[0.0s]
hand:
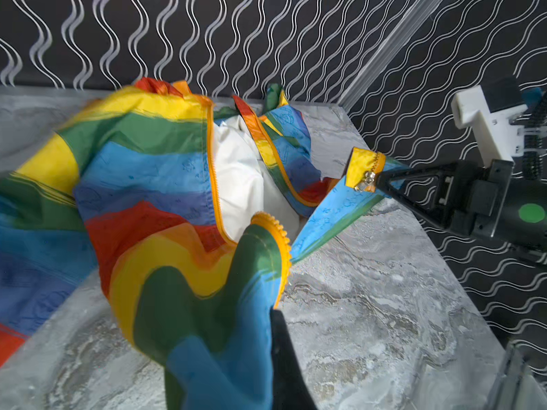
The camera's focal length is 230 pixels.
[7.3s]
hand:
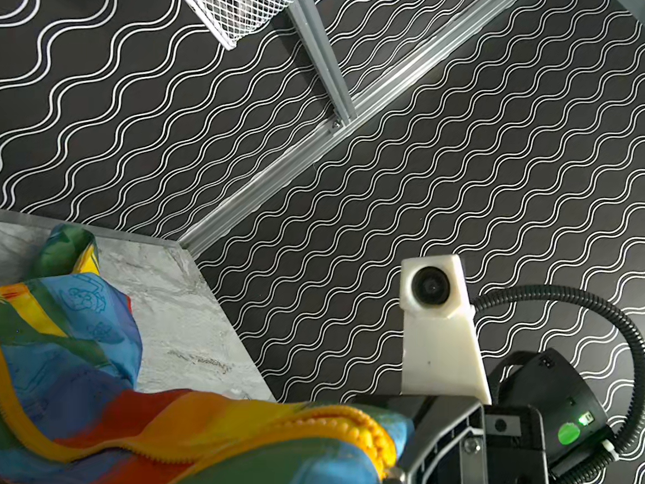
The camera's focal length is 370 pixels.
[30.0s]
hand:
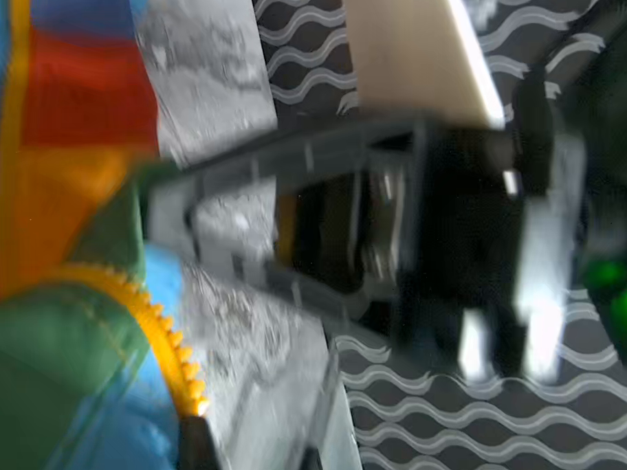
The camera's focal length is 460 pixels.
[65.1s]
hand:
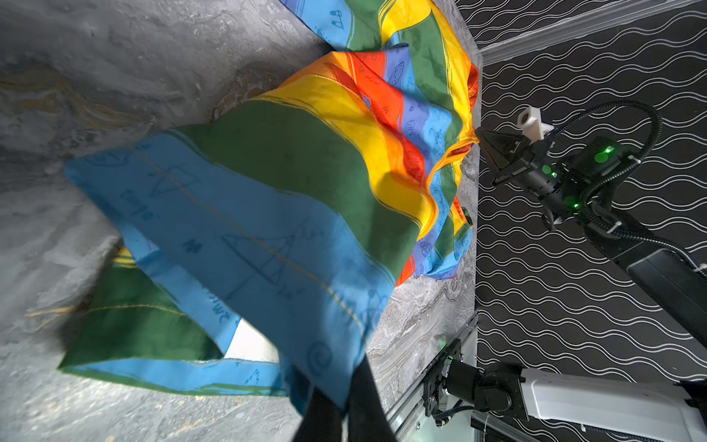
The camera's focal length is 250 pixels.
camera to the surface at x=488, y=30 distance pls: Its depth is about 65.8 cm.
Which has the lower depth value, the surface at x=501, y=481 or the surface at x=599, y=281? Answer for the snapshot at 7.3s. The closer one is the surface at x=501, y=481.
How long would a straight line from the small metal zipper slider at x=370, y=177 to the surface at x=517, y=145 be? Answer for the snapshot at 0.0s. Looks like 13.0 cm.
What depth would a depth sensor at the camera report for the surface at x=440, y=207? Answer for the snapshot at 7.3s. About 64.4 cm from the camera.
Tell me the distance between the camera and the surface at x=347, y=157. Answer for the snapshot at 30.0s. Its depth is about 13.2 cm.
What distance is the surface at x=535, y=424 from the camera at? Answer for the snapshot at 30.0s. It's 71.3 cm away.
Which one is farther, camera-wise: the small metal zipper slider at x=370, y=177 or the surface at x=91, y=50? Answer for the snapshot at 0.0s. Looks like the surface at x=91, y=50.
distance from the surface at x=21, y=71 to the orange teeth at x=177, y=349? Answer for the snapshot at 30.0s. About 13.4 cm.
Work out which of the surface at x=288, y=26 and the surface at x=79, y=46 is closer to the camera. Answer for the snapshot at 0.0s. The surface at x=79, y=46.
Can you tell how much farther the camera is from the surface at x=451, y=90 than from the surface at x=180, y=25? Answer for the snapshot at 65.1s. That's about 20.4 cm.
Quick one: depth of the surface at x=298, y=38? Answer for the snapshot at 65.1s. I'd say 22.3 cm.
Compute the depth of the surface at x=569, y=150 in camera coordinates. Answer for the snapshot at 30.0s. Maybe 13.6 cm.
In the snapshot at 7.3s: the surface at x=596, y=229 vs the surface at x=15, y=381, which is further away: The surface at x=596, y=229, by depth.
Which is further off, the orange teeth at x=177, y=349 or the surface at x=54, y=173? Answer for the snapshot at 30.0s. My answer is the surface at x=54, y=173.
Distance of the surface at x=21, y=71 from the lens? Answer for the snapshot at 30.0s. About 15.6 cm.
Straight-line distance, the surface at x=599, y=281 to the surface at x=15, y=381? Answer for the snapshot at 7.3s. The distance is about 70.4 cm.
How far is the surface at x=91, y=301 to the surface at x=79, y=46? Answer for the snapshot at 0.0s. I get 34.7 cm.
